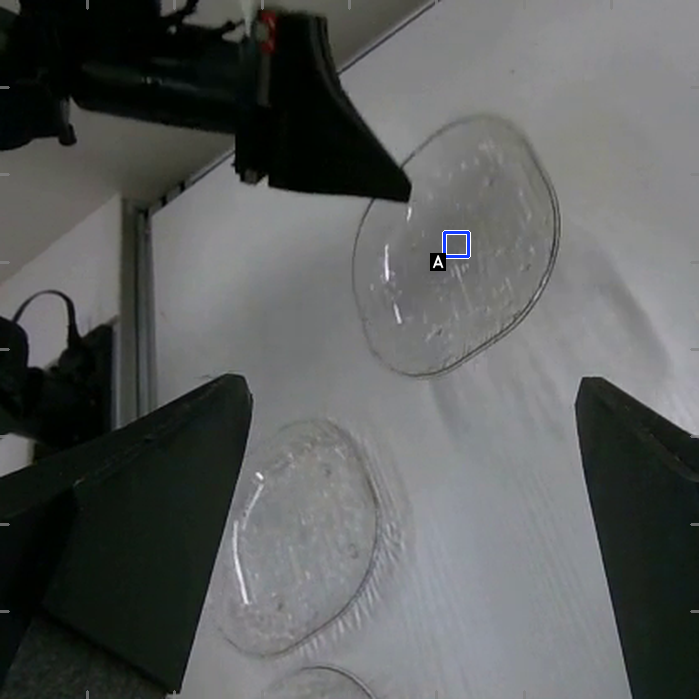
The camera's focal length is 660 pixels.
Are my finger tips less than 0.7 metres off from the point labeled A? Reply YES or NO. YES
